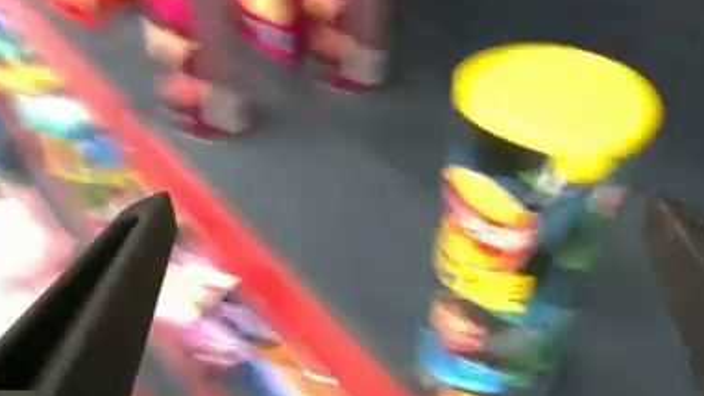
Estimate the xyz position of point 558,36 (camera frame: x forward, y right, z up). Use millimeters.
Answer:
(536, 182, 140)

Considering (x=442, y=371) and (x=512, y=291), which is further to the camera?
(x=442, y=371)

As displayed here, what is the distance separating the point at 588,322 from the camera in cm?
39.6

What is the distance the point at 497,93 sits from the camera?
0.192 metres

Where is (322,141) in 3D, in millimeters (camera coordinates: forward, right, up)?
(548, -26, 49)

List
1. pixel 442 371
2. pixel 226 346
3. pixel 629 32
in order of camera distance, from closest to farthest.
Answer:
pixel 442 371, pixel 629 32, pixel 226 346

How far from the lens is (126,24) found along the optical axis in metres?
0.719

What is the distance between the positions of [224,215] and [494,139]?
0.311 metres

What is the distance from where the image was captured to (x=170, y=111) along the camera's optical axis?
1.766 ft

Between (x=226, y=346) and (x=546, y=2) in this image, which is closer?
(x=546, y=2)

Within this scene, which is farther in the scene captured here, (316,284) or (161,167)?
(161,167)

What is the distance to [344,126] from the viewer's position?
1.864ft

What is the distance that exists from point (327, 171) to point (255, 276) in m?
0.126

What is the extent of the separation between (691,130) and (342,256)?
0.945 feet

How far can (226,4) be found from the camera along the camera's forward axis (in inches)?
19.20

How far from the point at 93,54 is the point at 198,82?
0.216 m

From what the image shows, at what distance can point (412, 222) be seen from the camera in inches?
18.36

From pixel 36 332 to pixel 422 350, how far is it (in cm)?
30.6

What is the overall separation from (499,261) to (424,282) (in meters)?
0.205

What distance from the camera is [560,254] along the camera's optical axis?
0.705 ft

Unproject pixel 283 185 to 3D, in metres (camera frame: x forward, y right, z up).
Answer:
(0.496, -0.055, 0.008)

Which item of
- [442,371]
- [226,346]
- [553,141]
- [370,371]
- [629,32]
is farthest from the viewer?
[226,346]

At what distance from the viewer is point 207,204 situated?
0.471 meters
